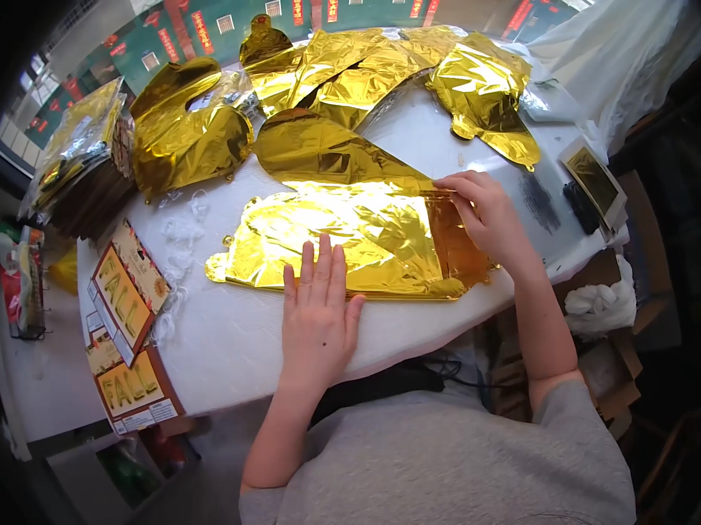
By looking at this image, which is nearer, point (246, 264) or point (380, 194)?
point (246, 264)

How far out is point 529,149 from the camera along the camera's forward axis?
391 millimetres

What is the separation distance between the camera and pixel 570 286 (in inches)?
21.96

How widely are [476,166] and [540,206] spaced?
13.7 centimetres

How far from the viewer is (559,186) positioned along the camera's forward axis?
39.1 centimetres

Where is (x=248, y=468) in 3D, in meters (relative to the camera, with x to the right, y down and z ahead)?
(-0.152, 0.277, 0.271)

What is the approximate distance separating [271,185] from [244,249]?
100 millimetres

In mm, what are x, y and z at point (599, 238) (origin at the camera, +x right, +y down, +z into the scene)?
(502, -60, 373)

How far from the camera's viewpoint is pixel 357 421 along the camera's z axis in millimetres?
297

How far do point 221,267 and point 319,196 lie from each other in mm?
165

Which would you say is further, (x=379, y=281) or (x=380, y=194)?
(x=380, y=194)

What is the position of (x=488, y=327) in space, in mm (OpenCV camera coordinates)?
(517, 243, 901)

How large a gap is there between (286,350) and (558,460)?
0.32m

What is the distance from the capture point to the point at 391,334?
1.087 ft

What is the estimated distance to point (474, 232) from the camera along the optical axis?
0.29m

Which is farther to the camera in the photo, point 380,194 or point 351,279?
point 380,194

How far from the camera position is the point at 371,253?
33.8 cm

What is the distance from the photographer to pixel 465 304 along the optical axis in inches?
13.42

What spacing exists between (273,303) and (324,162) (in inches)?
8.05

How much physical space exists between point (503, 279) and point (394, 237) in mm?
174

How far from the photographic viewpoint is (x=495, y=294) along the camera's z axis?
0.34 m
